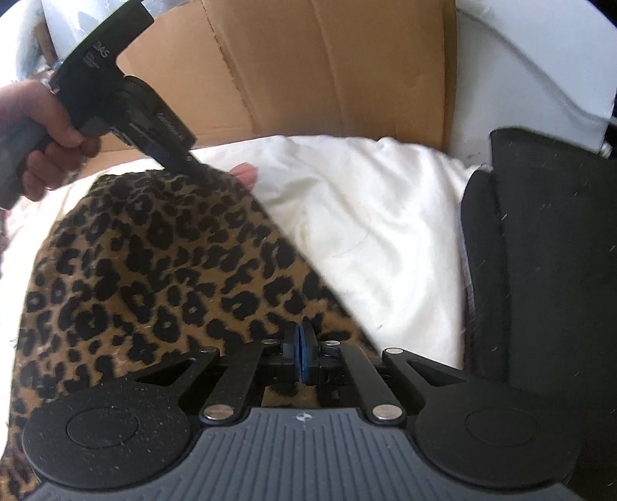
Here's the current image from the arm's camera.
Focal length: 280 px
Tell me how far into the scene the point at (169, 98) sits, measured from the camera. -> The point at (169, 98) sits about 387 millimetres away.
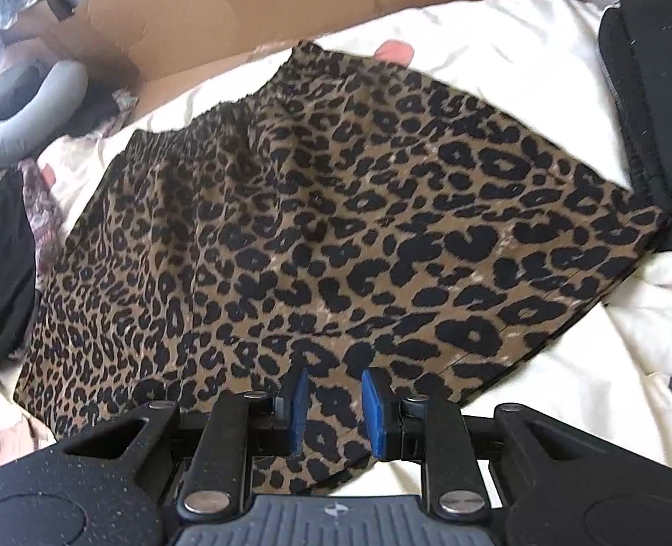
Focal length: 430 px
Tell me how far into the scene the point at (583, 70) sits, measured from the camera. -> The point at (583, 70) sits about 254 millimetres away.
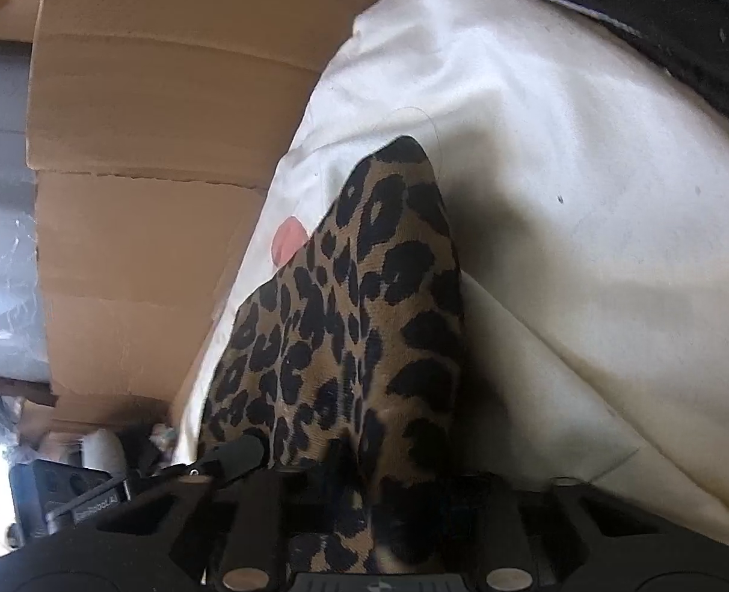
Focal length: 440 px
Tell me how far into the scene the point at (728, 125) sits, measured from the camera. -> The point at (728, 125) sits about 74 millimetres away.
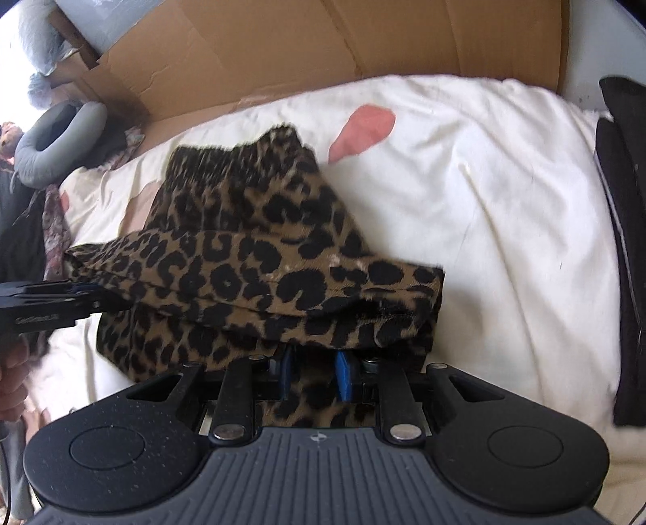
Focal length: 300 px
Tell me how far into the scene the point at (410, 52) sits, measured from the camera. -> The point at (410, 52) sits about 246 millimetres away.
